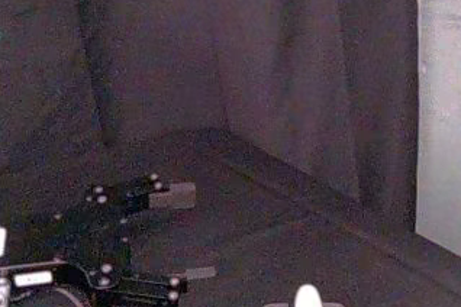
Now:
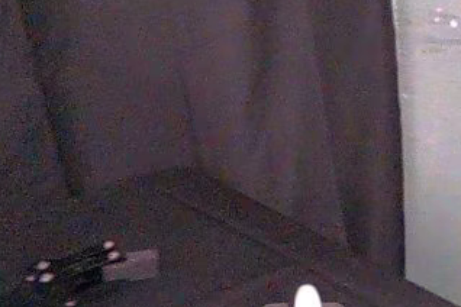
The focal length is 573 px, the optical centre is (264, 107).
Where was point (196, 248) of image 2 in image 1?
[223, 197]
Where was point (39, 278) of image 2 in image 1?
[96, 199]
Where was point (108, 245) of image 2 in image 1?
[153, 177]
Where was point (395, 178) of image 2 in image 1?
[409, 147]
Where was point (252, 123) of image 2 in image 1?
[277, 89]
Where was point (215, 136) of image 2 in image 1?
[241, 100]
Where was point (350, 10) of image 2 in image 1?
out of view
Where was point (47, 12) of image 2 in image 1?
out of view
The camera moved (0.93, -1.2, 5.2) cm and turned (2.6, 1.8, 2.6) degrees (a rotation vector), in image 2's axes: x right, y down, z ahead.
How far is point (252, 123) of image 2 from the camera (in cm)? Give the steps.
Match in image 1: (277, 89)
Lens distortion: small
With the camera's turn undone = (277, 89) rotated by (-2.6, -1.8, -2.6) degrees = (259, 115)
Disparity in y = 115 - 123 = -8 px, too small to triangulate
Depth by eye ~ 86.2 cm
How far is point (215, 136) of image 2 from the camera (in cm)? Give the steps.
Match in image 1: (241, 100)
Lens distortion: small
With the camera's turn undone = (241, 100) rotated by (-2.6, -1.8, -2.6) degrees = (223, 127)
Disparity in y = 127 - 136 = -9 px, too small to triangulate
Depth by eye ~ 86.0 cm
